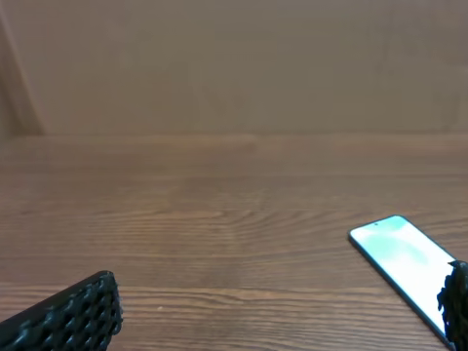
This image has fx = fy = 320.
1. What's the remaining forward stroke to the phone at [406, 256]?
About 18.0 centimeters.
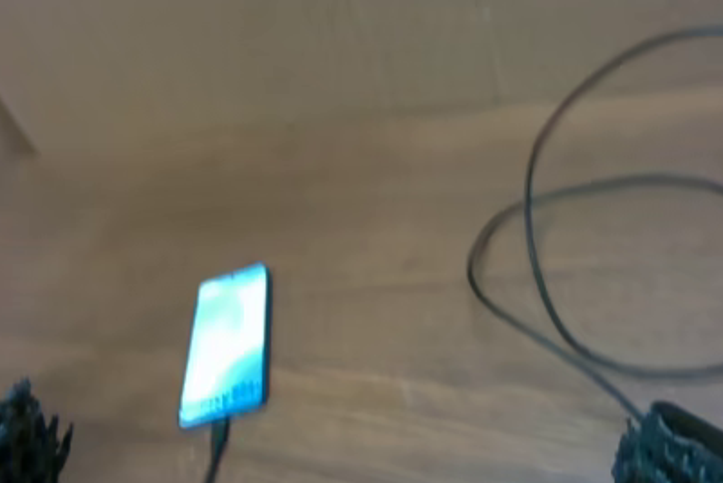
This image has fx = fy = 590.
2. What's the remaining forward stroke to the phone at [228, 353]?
About 33.4 centimeters.
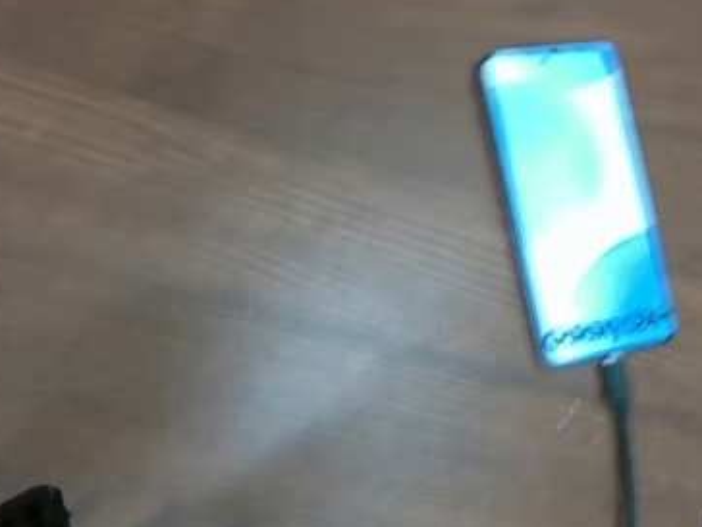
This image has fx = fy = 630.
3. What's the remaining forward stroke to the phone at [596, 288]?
About 20.7 centimeters.
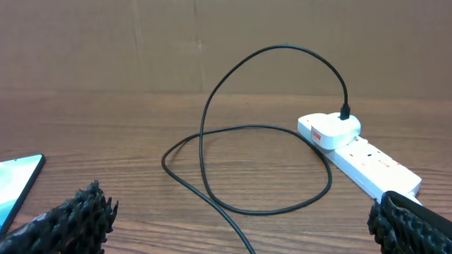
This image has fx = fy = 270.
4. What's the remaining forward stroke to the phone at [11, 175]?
About 22.9 centimeters.
